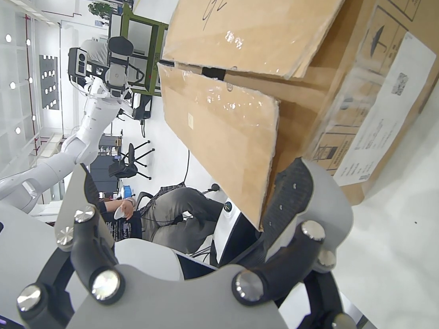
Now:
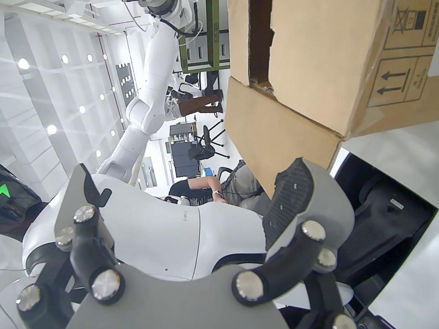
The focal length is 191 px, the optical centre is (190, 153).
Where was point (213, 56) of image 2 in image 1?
[150, 81]
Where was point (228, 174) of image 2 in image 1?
[148, 200]
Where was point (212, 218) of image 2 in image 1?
[125, 258]
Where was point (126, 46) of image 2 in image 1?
[57, 39]
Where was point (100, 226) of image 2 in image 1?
on the gripper
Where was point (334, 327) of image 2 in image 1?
on the gripper
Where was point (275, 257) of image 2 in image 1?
on the gripper
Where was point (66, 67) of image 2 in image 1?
out of view
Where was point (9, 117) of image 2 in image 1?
out of view
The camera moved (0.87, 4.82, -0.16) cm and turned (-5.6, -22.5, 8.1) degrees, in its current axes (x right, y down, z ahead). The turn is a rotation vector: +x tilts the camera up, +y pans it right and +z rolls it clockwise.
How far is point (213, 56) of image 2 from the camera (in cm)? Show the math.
Match in image 1: (150, 81)
Lens distortion: small
Corrected for the turn = (150, 81) rotated by (5.6, 22.5, -8.1) degrees = (214, 61)
Parallax in y = 61 − 56 = 5 px, too small to triangulate
Depth ≈ 188.9 cm
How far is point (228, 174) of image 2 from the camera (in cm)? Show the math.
Match in image 1: (148, 200)
Lens distortion: small
Corrected for the turn = (148, 200) rotated by (5.6, 22.5, -8.1) degrees = (230, 180)
Parallax in y = 180 − 174 = 6 px, too small to triangulate
Depth ≈ 143.5 cm
